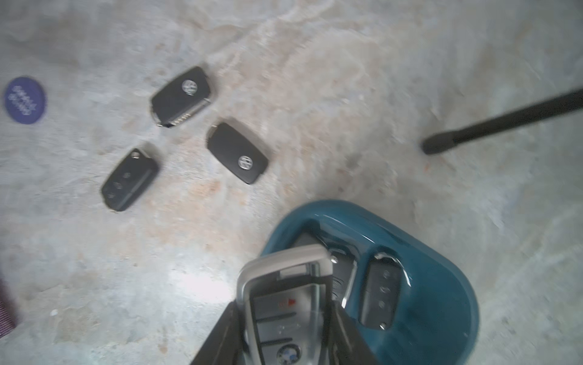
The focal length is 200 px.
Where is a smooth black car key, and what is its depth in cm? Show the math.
Position in the image: (134, 172)
Opposite edges: (108, 206), (148, 156)
Span in the image = sqrt((148 - 108)^2 + (206 - 156)^2) = 64 px
Physical span ≈ 6.9 cm
Distance from the camera = focal length * physical span / span in the image = 200 * 6.9 / 64 = 21.6 cm
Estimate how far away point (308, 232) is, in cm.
20.5
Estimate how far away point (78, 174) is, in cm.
24.2
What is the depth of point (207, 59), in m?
0.226
